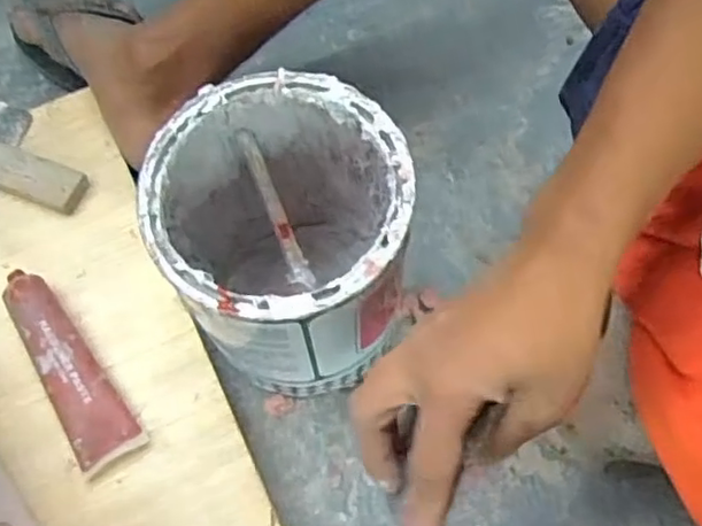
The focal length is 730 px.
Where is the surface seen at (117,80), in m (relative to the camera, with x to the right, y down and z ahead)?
(-0.200, -0.156, 0.612)

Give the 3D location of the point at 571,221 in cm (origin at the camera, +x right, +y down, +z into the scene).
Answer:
(10.0, -1.9, 33.7)

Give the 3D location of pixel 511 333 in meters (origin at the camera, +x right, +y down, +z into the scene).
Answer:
(0.073, 0.032, 0.336)

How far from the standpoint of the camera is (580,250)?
0.335 m

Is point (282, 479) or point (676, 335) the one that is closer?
point (676, 335)

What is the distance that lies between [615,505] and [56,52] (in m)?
0.624

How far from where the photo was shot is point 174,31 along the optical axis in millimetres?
582

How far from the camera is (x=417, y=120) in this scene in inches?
27.43

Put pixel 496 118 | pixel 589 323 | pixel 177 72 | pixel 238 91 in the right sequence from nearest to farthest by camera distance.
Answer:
pixel 589 323 < pixel 238 91 < pixel 177 72 < pixel 496 118

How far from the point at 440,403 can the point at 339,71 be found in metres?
0.465

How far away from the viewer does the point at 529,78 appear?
2.372ft

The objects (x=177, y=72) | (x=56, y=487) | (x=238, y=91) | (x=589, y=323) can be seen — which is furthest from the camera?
(x=177, y=72)

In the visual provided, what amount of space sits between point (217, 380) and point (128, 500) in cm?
10.8

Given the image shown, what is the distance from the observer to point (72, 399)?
53.0 cm

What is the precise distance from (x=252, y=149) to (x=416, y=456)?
261mm

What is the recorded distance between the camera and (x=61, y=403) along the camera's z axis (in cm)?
53.0

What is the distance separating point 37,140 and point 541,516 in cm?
52.8

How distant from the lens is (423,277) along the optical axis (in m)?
0.631

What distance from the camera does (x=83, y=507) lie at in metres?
0.516

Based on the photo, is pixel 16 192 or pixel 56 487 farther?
pixel 16 192

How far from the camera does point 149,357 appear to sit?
1.863 feet

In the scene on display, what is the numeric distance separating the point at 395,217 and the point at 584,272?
0.125 m

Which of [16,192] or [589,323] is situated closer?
[589,323]
